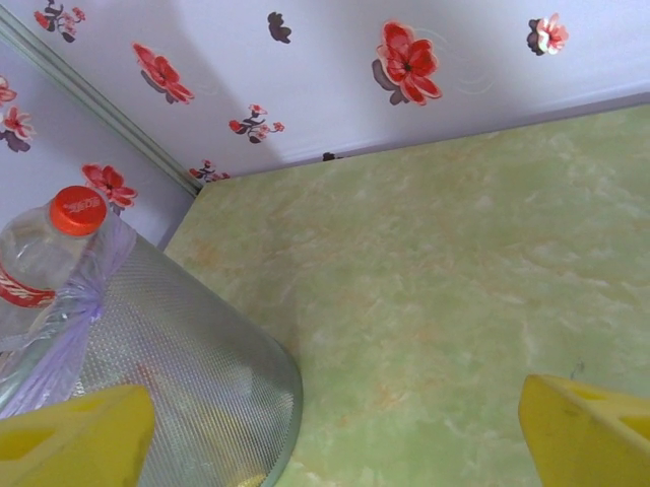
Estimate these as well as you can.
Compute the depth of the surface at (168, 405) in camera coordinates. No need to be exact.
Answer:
Close to 12in.
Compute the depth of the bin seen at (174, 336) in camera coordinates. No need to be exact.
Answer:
Close to 12in.
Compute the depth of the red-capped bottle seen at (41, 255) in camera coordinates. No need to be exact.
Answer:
Close to 11in.
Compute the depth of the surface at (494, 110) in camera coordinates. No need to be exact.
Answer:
Close to 20in.
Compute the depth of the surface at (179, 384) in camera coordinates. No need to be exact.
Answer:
Close to 12in.
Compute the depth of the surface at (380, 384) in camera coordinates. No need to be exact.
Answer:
Close to 16in.
